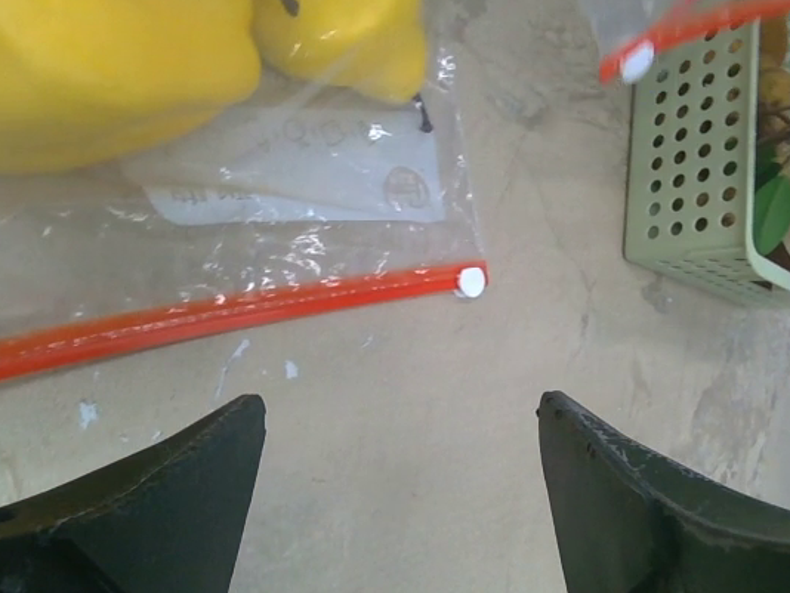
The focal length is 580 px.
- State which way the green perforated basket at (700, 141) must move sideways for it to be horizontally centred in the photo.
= left
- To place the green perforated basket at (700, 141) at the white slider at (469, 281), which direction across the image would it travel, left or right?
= left
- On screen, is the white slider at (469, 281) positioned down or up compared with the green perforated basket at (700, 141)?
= down
